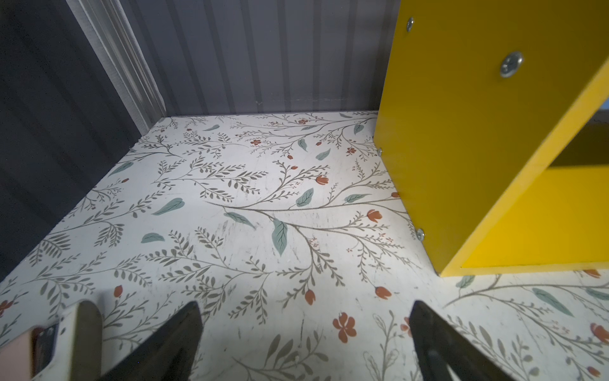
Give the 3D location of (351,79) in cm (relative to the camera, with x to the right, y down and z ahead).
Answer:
(8.9, -19.4, 40.1)

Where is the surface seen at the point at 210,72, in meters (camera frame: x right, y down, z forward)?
(-0.172, -0.202, 0.391)

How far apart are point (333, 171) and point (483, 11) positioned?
0.18 meters

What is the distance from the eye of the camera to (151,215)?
228mm

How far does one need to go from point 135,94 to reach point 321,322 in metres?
0.46

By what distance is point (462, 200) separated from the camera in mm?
144

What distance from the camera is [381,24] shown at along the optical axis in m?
0.35

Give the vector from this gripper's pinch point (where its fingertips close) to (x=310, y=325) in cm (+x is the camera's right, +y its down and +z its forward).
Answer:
(0.4, 4.0, 5.7)

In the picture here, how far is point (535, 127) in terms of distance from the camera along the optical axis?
9.6cm

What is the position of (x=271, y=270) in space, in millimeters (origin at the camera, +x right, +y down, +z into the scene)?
(-29, 64, 182)

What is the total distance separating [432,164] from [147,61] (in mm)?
477

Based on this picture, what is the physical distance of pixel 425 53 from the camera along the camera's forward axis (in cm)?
17.8

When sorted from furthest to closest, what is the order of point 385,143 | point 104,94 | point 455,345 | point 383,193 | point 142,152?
point 104,94 → point 142,152 → point 385,143 → point 383,193 → point 455,345

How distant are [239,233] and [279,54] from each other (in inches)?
12.22

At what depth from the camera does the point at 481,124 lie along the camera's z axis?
0.12 metres

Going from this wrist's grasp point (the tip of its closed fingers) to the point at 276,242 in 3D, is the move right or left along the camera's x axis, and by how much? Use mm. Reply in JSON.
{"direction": "left", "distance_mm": 26}

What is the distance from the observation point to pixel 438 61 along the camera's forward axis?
16.2 centimetres

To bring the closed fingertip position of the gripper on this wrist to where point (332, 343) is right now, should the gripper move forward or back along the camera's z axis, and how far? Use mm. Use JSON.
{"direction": "forward", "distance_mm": 49}

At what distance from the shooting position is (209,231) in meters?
0.21

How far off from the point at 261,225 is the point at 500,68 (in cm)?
20.1

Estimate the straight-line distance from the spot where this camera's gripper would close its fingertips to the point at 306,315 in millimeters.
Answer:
72

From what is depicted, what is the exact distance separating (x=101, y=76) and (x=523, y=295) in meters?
0.57

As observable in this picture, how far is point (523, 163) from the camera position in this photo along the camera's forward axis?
0.336ft

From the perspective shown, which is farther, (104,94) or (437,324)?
(104,94)

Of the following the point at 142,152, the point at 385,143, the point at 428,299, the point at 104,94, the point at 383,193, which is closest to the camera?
the point at 428,299

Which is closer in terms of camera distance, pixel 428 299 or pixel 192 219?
pixel 428 299
